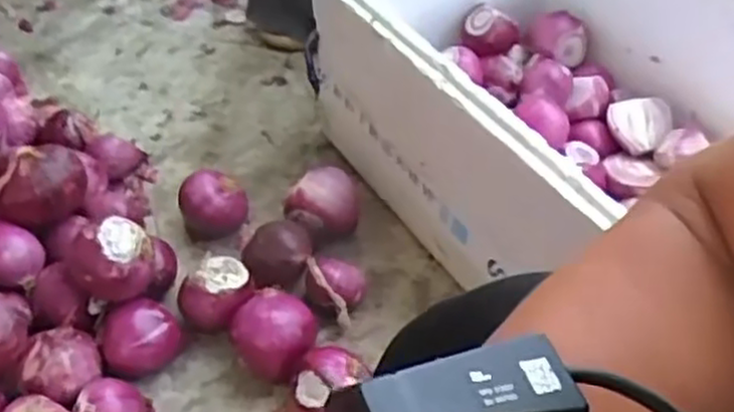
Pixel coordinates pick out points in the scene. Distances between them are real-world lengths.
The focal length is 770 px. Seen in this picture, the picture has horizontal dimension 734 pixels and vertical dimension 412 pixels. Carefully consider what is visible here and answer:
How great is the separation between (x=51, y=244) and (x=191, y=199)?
169 mm

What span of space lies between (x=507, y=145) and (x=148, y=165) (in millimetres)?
548

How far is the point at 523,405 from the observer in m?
0.207

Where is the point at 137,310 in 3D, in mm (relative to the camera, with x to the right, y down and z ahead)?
(-248, 112, 828)

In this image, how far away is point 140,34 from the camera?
4.172 ft

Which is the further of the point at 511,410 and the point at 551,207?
the point at 551,207

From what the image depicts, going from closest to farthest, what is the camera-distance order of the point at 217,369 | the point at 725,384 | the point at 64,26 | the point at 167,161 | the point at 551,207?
the point at 725,384
the point at 551,207
the point at 217,369
the point at 167,161
the point at 64,26

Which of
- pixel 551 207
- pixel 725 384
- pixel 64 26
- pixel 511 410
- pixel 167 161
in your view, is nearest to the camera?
pixel 511 410

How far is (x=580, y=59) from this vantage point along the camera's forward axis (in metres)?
1.104

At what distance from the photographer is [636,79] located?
43.14 inches

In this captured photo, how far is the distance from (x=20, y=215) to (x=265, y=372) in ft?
1.078

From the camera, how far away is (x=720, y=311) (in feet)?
0.896

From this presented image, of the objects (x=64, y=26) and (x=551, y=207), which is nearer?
(x=551, y=207)

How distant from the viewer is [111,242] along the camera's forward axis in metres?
0.796

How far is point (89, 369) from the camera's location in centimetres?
79.5

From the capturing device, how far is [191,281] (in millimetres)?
850

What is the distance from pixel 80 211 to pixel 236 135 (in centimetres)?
27.5

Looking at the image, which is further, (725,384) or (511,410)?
(725,384)

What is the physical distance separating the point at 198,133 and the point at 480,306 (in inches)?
32.36

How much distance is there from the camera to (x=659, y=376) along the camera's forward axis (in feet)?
0.841

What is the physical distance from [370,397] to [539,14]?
3.208 ft

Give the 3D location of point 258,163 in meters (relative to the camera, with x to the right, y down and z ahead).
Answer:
(-0.153, -0.061, 1.086)

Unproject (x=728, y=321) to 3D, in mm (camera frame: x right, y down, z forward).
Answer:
(128, 41, 272)
